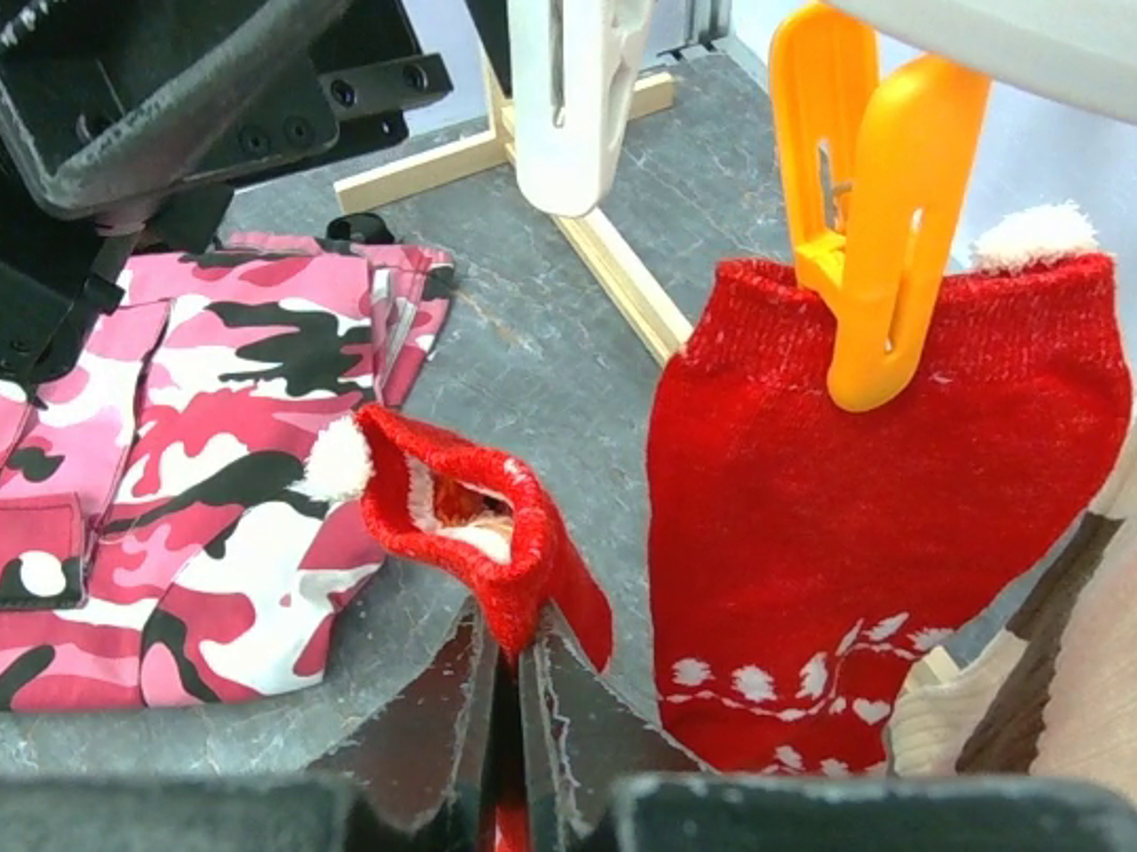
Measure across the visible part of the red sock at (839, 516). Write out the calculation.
Actual size ≈ 7.9 cm
Edges: (651, 521), (1079, 511)
Size in the image = √((1079 - 651)² + (521 - 511)²) = 428 px
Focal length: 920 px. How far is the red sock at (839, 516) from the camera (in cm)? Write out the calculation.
Depth = focal length × actual size / size in the image = 920 × 7.9 / 428 = 17.0 cm
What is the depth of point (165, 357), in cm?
54.2
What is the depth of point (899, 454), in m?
0.159
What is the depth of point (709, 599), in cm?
19.5
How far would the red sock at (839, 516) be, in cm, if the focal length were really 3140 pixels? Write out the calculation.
Depth = focal length × actual size / size in the image = 3140 × 7.9 / 428 = 58.0 cm
